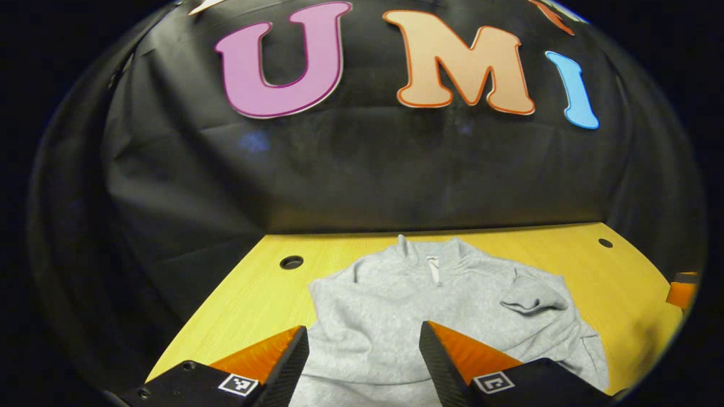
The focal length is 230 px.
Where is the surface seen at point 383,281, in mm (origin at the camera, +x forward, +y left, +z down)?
(362, -36, 148)

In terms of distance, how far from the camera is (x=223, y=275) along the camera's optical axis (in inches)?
21.83

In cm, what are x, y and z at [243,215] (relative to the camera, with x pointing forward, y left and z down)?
(54.4, 30.8, 2.9)

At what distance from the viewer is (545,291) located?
0.746ft

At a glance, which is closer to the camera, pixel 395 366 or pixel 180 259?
pixel 395 366

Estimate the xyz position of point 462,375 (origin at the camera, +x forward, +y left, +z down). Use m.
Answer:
(0.063, -0.044, 0.081)

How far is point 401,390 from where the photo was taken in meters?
0.165

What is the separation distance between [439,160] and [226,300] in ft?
1.762

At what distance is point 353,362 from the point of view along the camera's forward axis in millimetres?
204

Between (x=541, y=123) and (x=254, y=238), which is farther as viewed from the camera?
(x=254, y=238)

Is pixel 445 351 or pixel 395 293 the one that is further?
pixel 395 293

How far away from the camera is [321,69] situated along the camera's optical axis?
37.7 centimetres

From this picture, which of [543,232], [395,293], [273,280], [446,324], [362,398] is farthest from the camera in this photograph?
[543,232]

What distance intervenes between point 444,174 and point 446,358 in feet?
1.476

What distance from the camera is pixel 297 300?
0.345m

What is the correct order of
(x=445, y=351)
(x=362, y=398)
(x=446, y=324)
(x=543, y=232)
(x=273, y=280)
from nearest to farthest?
(x=445, y=351) → (x=362, y=398) → (x=446, y=324) → (x=273, y=280) → (x=543, y=232)

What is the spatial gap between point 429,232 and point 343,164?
0.921 ft

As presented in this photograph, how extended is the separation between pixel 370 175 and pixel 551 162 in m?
0.456

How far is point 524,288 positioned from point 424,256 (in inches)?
8.03

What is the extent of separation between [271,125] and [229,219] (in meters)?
0.295

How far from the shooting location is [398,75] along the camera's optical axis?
0.384 metres

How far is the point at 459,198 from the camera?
49.7cm

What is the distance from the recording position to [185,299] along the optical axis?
1.686ft
